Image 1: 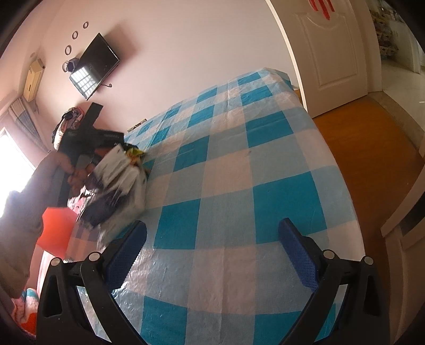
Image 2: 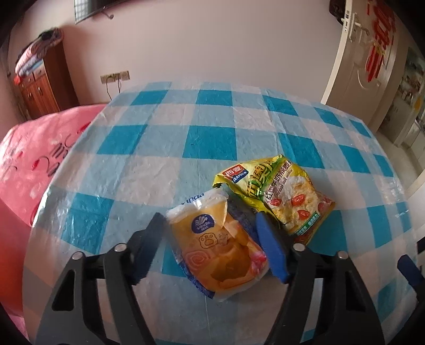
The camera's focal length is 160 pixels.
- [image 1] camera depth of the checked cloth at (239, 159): 18 centimetres.
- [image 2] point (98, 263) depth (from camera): 6 centimetres.
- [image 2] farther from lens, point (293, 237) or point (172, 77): Point (172, 77).
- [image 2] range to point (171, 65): 105 centimetres.
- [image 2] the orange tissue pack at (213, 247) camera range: 10 centimetres.
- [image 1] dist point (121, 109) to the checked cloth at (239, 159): 185 centimetres.
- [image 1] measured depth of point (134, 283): 14 centimetres.
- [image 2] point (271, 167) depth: 12 centimetres.
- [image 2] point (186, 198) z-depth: 14 centimetres.
